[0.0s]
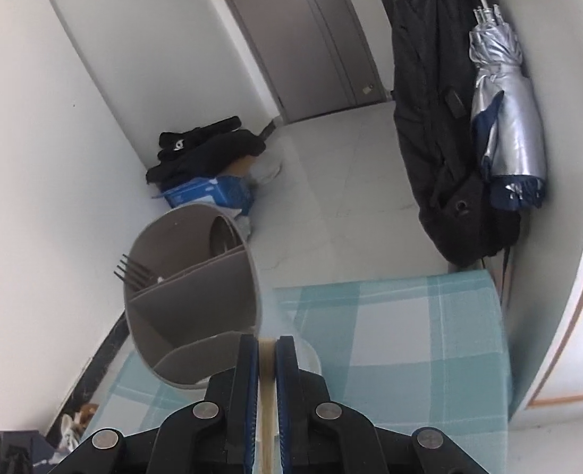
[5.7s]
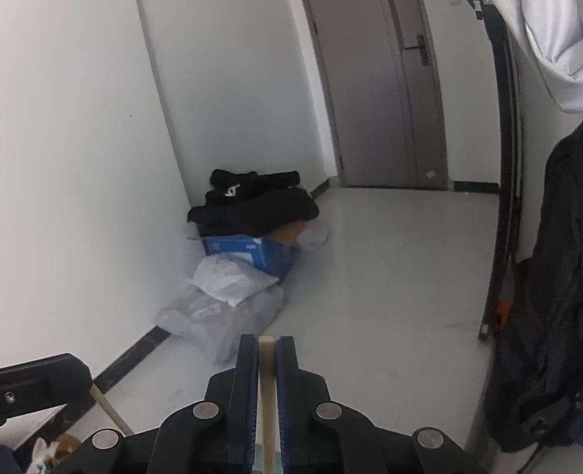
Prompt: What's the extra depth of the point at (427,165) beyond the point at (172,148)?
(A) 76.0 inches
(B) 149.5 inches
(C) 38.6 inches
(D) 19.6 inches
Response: C

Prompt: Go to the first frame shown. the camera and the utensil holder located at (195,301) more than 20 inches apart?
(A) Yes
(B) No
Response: B

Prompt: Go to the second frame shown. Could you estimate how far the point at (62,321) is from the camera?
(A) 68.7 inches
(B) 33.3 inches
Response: B

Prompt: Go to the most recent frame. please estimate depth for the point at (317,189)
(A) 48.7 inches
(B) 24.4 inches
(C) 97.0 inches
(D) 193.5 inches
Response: C

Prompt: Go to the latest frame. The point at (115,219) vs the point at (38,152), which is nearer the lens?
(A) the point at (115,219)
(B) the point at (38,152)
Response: B

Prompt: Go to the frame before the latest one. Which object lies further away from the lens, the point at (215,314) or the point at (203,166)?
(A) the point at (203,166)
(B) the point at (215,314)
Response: A

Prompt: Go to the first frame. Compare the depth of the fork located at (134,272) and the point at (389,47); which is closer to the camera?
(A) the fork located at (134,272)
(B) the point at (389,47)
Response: A

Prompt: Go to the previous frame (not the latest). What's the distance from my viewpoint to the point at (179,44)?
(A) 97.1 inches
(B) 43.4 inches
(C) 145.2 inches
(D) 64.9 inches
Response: D

